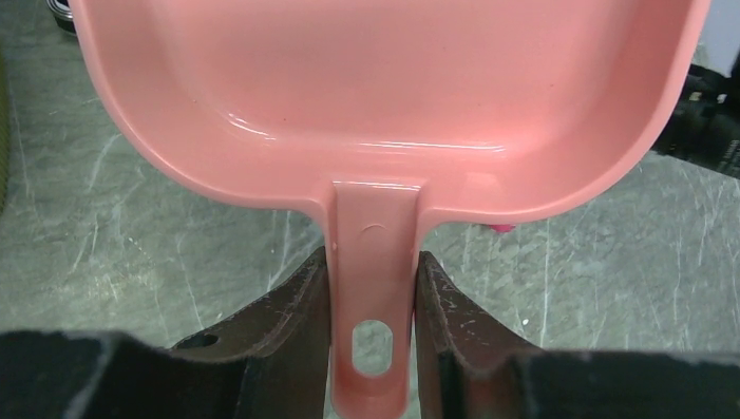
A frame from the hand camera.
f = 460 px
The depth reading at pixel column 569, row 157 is 118 millimetres.
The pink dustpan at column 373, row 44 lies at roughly 125 millimetres from the camera.
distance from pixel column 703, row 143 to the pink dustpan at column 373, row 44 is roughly 278 millimetres
